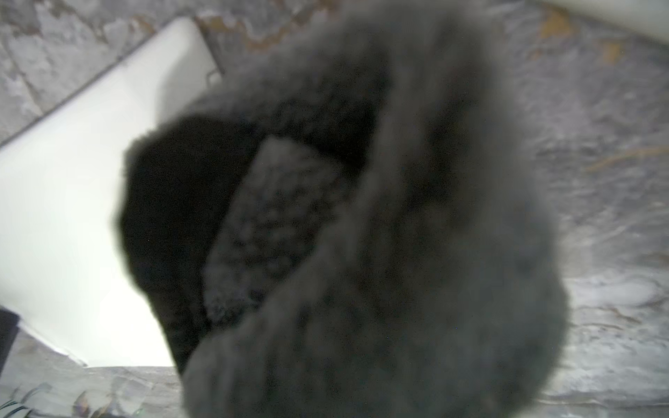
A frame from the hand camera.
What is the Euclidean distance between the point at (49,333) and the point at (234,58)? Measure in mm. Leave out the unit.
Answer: 268
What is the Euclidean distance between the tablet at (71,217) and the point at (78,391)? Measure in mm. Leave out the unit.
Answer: 308
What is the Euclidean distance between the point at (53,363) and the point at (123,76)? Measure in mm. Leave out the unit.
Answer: 314
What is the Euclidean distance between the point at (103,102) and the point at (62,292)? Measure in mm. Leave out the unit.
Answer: 134
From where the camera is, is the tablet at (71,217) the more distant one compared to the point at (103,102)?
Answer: yes
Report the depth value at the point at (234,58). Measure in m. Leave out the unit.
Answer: 0.061
